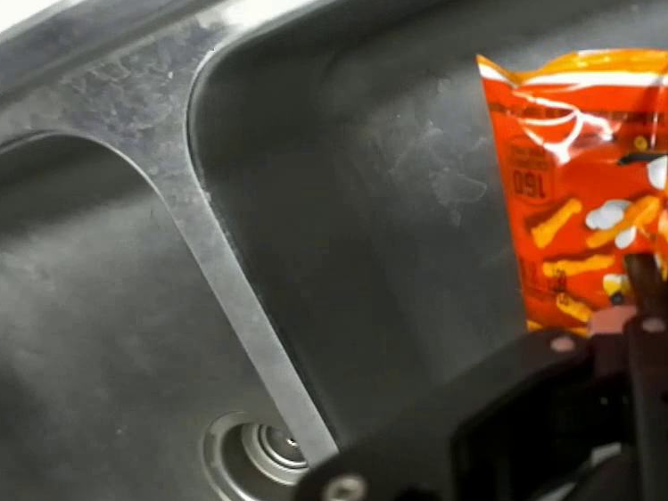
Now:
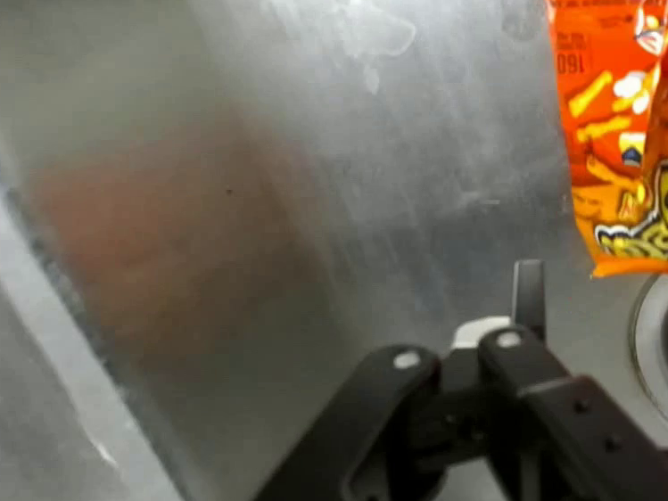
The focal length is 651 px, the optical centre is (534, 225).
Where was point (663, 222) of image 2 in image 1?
hidden
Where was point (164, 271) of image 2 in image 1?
[348, 363]
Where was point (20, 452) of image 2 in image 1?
out of view
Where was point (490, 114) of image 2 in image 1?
hidden
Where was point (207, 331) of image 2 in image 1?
[371, 399]
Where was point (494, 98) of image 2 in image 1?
hidden
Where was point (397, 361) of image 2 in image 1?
on the gripper
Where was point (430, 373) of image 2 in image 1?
on the gripper
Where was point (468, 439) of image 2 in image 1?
on the gripper
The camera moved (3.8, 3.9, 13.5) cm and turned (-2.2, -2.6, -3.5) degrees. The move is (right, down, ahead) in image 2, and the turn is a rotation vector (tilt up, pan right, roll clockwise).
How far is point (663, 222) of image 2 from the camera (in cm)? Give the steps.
Same point in image 1: hidden, so can't triangulate
Depth by eye ≈ 21.4 cm
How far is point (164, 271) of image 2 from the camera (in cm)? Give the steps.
Same point in image 1: (348, 363)
Lens distortion: small
With the camera's turn undone = (348, 363) rotated by (2.2, 2.6, 3.5) degrees = (374, 325)
Parallax in x = 374 - 164 = 210 px
Pixels from centre = 374 - 534 = -160 px
Depth = (focal length * move right - pixels from centre * move ahead) / parallax = (651 * 3.8 - (-160) * 13.5) / 210 = (2473.8 - (-2160)) / 210 = 4633.8 / 210 = 22.1 cm
